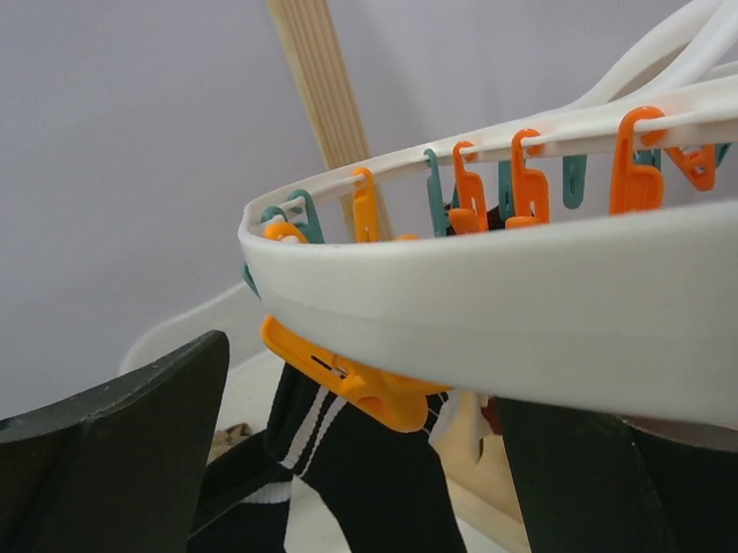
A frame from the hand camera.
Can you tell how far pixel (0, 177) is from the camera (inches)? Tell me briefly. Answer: From the lens, pixel (0, 177) is about 22.4 in away.
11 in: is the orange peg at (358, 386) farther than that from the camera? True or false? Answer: False
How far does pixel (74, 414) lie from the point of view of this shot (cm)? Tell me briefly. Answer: From the lens, pixel (74, 414) is about 8.1 cm away.
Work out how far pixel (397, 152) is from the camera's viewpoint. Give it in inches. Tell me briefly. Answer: The camera is separated from pixel (397, 152) by 12.1 in.
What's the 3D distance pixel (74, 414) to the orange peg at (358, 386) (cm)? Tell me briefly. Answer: The 3D distance between pixel (74, 414) and the orange peg at (358, 386) comes to 9.4 cm.
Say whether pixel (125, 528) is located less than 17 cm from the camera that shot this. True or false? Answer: True
